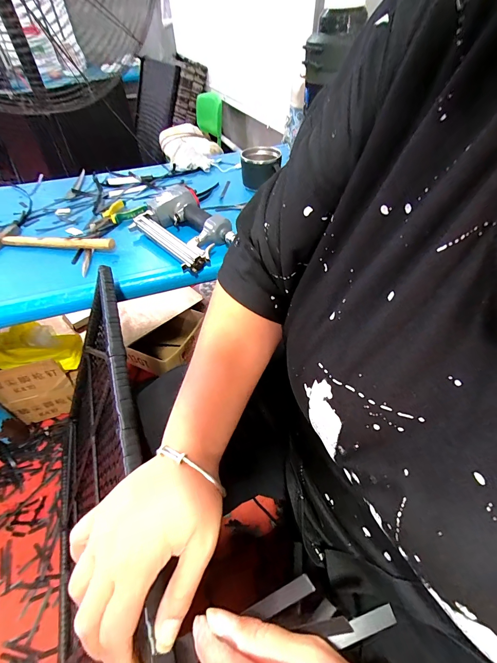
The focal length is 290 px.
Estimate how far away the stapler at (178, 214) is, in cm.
59.4
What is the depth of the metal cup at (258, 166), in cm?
77.7
